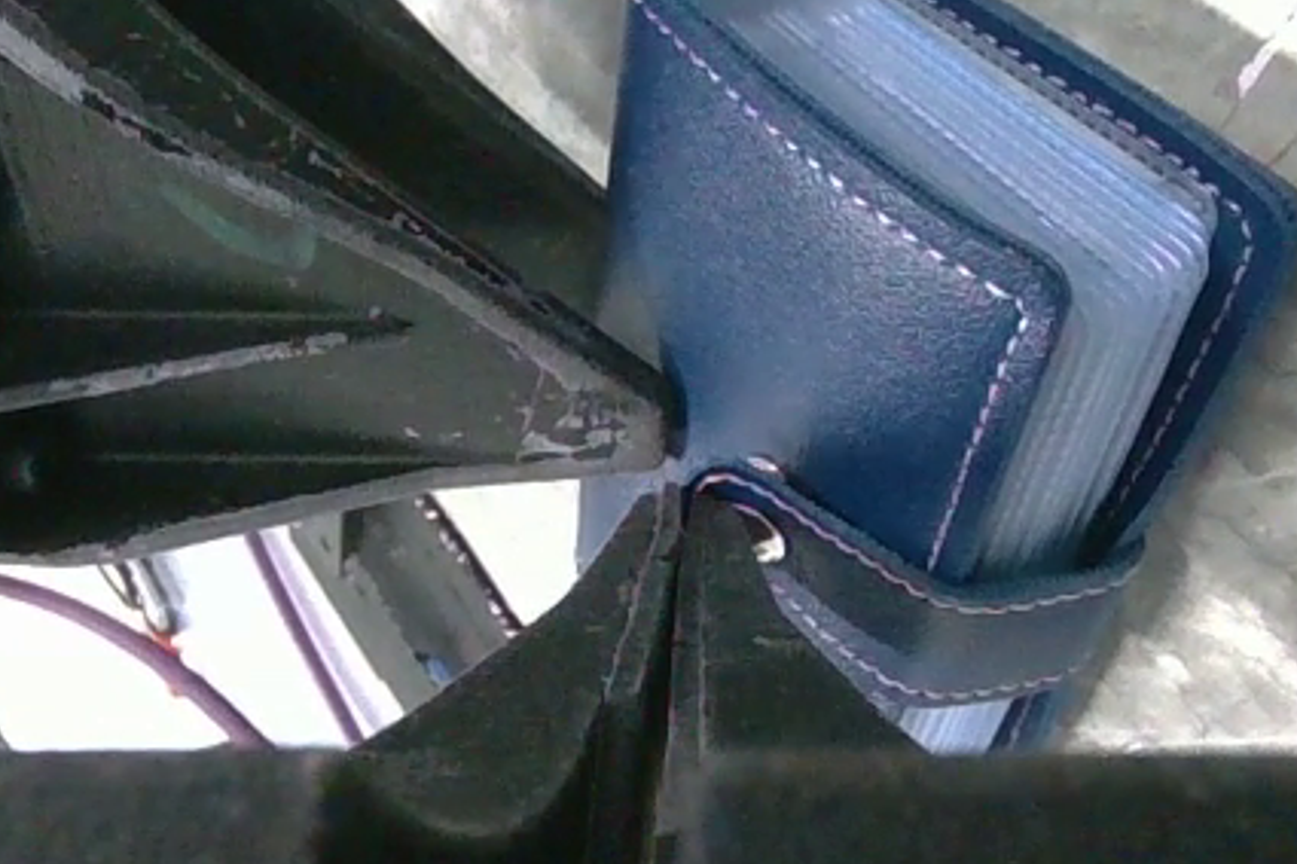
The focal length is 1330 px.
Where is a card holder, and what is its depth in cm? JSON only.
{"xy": [953, 257], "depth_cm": 11.3}
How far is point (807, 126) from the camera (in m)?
0.123
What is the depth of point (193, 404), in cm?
15.7
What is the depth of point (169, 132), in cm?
12.8
